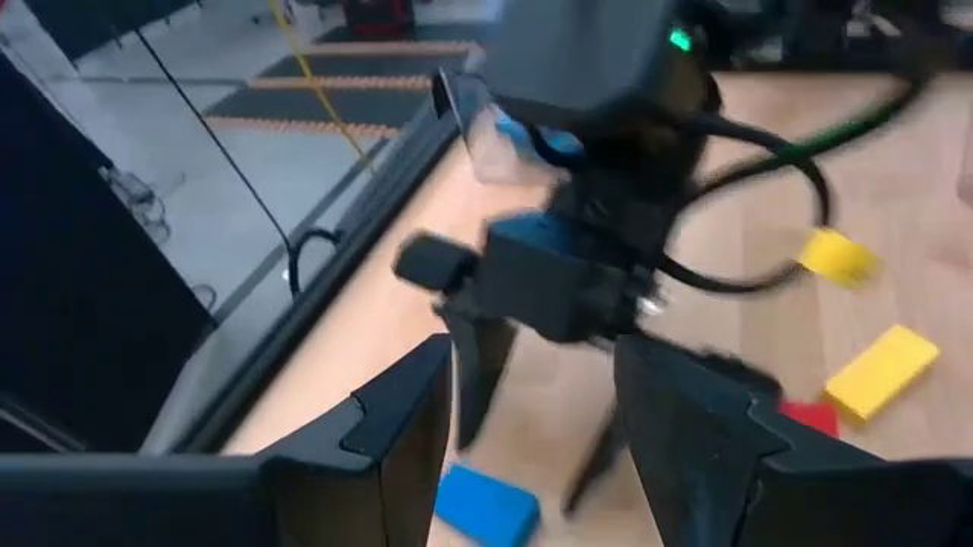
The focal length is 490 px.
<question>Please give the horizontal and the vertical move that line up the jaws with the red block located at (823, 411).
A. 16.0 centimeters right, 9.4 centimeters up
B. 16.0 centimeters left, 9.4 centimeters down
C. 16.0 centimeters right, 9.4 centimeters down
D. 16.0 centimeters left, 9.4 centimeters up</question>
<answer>C</answer>
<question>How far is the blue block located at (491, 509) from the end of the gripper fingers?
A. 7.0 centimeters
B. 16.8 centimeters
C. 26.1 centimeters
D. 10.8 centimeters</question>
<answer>B</answer>
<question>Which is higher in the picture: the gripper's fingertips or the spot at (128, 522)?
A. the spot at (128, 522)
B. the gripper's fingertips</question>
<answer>B</answer>
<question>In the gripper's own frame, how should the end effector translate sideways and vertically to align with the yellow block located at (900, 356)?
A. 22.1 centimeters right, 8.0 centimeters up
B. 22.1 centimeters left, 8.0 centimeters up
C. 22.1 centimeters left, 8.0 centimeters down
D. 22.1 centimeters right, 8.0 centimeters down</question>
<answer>D</answer>
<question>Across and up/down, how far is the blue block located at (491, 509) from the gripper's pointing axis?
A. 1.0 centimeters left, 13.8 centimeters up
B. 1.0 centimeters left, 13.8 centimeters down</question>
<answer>B</answer>
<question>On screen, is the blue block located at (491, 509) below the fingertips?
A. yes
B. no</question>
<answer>A</answer>
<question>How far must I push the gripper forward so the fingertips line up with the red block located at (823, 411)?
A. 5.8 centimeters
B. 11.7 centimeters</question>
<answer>B</answer>
